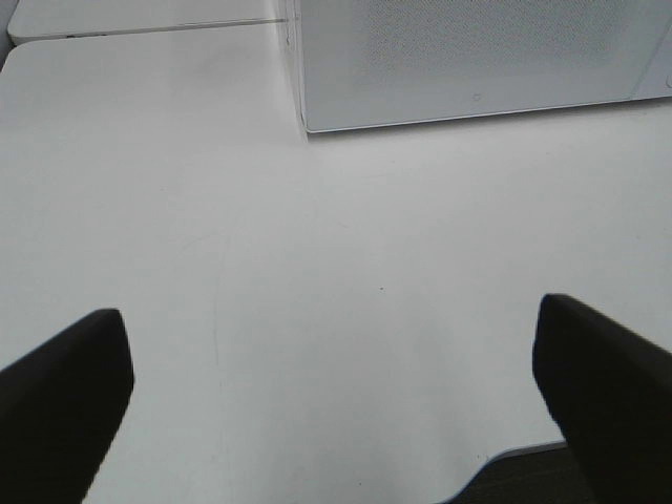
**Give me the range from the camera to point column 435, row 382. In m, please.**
0.377 m

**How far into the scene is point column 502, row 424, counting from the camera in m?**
0.357 m

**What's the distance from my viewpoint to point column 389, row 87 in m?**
0.512 m

